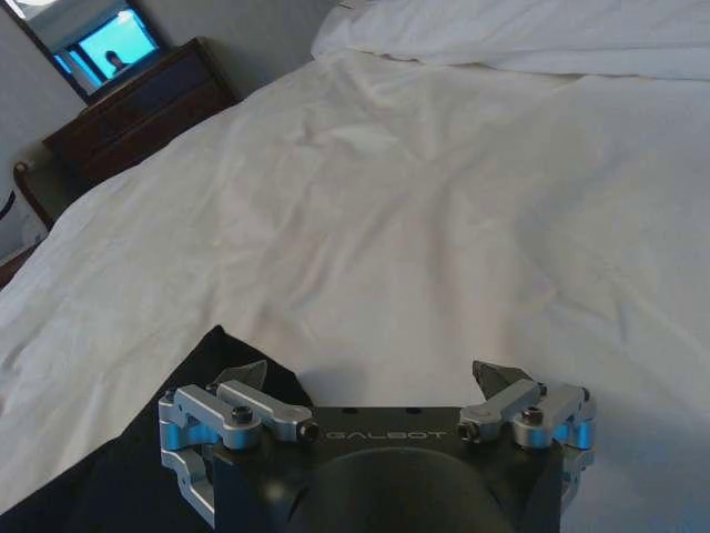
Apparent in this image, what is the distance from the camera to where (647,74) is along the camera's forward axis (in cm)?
31.4

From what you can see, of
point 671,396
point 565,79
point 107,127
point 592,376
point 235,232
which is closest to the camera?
point 671,396

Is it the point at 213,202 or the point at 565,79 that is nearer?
the point at 565,79

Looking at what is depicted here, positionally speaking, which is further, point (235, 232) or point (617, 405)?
point (235, 232)

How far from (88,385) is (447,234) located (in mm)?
371

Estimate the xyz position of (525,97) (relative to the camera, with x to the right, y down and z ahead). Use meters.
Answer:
(0.170, -0.168, 0.418)

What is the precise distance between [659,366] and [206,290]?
1.305ft

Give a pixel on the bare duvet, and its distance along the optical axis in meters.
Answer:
(444,200), 0.341 meters

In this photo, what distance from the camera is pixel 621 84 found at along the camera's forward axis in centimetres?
33.3

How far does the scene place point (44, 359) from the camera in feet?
1.731

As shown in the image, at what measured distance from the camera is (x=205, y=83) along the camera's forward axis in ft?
8.885

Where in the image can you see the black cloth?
(133,455)

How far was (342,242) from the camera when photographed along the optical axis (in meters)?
0.374

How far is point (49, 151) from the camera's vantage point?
2702mm

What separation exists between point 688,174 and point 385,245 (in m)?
0.189

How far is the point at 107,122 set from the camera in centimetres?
268.6

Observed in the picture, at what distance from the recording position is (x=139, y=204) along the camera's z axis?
2.920 ft

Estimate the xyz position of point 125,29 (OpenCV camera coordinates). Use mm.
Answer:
(-1486, -1601, 2859)

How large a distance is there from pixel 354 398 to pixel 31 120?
3.717 meters
